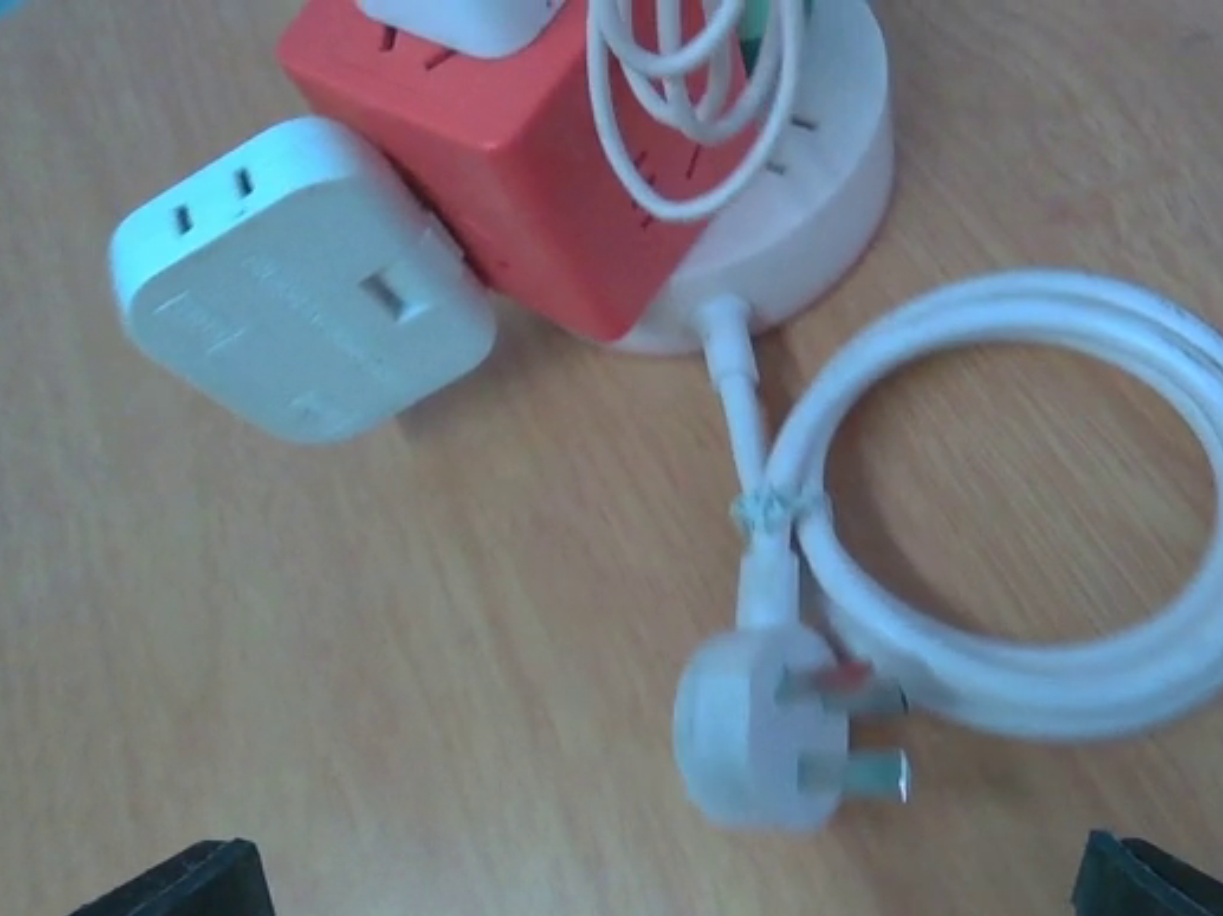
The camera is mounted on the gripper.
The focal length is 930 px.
Q: To put a marker next to the white plug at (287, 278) on the side nearest the socket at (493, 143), should it go on the left or right of the white plug in the photo?
A: right
Q: If a tracker's offset is estimated x minus true x (rightward positive), and it put the estimate on the white plug when the truth was the socket, is the offset positive or negative?
A: negative
